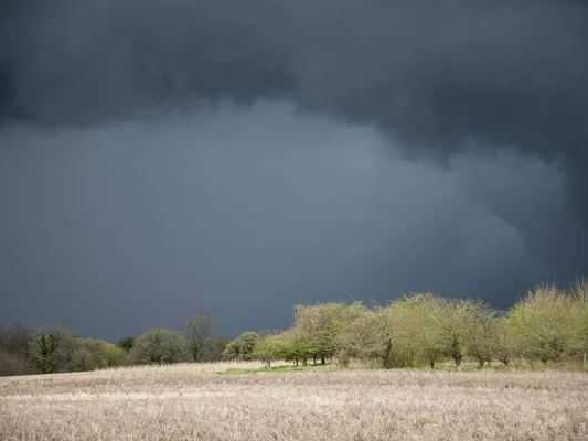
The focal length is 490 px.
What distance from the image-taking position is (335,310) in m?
54.6

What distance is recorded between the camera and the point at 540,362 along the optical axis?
4100 centimetres

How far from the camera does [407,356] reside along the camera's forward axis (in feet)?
144

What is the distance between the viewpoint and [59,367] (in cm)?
7964

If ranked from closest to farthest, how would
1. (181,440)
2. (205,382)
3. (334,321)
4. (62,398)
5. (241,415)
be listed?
1. (181,440)
2. (241,415)
3. (62,398)
4. (205,382)
5. (334,321)

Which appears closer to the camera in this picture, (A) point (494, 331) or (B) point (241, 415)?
(B) point (241, 415)

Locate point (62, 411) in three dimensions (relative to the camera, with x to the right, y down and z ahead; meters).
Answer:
(-8.65, 7.16, 18.37)

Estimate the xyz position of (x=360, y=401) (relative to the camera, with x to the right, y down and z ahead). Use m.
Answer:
(2.55, 7.00, 18.87)

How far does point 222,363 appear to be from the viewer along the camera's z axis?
209 feet

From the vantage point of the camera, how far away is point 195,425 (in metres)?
13.9

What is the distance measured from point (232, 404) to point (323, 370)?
24688mm

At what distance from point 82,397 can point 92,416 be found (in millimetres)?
10066

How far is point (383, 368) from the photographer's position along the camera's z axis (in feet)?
142

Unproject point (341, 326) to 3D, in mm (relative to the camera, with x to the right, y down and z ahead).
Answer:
(5110, 11489, 52744)

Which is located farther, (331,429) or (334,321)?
(334,321)

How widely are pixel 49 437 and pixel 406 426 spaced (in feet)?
30.7

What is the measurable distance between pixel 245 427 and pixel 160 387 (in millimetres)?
19668

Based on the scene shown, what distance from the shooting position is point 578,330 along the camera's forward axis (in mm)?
39455

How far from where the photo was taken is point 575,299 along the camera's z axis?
156ft

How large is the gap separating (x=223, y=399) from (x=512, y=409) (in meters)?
11.7

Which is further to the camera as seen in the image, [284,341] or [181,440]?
[284,341]

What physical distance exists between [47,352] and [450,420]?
8091cm

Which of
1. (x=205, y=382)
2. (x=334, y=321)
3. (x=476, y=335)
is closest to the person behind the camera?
(x=205, y=382)
